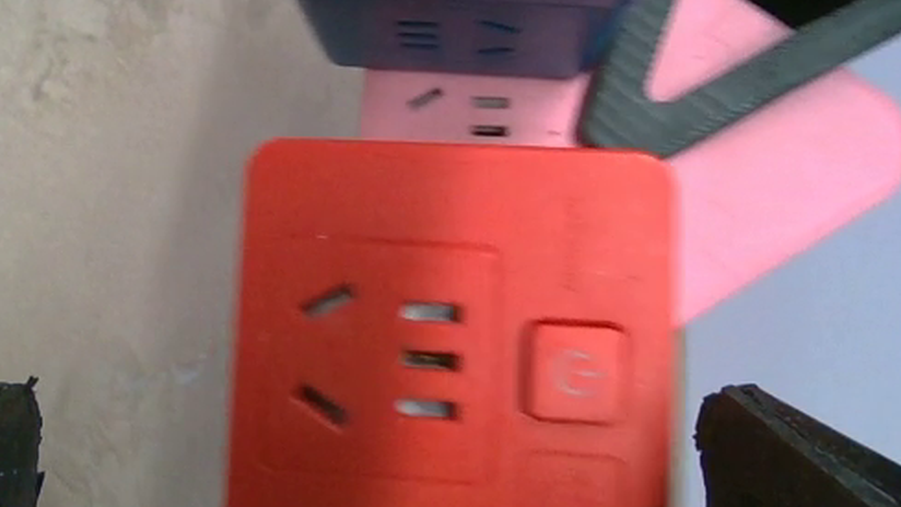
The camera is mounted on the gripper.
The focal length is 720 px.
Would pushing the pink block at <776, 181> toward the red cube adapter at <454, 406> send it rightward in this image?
no
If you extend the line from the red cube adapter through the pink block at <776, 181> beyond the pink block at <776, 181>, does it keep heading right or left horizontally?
right
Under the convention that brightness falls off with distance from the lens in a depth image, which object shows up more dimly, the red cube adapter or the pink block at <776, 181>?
the pink block
